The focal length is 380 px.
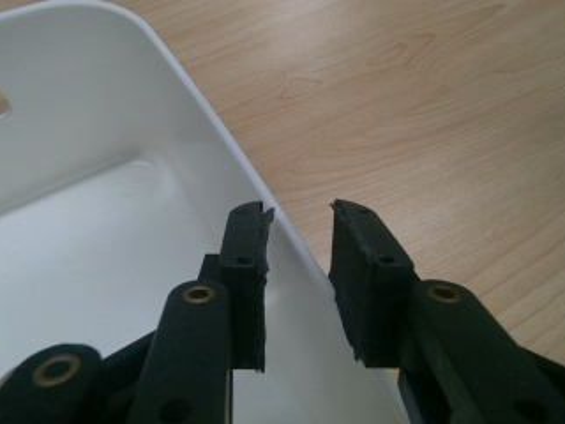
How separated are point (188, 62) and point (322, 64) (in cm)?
9.3

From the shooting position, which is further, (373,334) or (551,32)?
(551,32)

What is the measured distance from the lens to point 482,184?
23.3 cm

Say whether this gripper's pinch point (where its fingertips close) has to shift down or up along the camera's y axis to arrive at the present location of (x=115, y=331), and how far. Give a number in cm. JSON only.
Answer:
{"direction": "down", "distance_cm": 5.0}

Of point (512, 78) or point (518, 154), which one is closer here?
point (518, 154)

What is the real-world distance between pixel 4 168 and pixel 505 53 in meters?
0.331

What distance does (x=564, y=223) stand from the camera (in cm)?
22.5

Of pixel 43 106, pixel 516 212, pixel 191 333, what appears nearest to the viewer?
pixel 191 333

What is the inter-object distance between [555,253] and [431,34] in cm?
17.3

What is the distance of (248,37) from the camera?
0.273m

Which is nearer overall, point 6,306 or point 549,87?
point 6,306

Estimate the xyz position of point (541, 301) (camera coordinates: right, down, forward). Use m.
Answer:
(0.133, 0.046, 0.204)

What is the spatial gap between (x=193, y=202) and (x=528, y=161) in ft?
0.670

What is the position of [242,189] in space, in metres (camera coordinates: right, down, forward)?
(-0.014, -0.007, 0.128)

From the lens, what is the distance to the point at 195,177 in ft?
0.601

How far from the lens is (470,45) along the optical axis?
0.285 m

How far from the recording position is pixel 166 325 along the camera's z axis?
0.062 metres

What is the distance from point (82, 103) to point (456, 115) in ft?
0.733

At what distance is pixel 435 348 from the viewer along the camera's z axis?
0.204 ft

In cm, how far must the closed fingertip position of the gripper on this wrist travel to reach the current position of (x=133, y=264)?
11.5

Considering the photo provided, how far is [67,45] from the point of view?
0.160m

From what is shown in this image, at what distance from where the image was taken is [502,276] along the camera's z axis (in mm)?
209

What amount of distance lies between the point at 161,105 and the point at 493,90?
221mm

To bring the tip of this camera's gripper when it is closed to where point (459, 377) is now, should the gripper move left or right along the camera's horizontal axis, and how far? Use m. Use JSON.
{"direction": "right", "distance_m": 0.021}

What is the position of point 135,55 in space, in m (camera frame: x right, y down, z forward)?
(-0.066, -0.070, 0.168)

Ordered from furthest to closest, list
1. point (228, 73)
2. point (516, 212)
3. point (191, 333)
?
point (228, 73) → point (516, 212) → point (191, 333)

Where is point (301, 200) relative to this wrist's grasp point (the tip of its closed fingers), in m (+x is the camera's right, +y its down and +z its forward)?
(0.007, -0.014, 0.106)
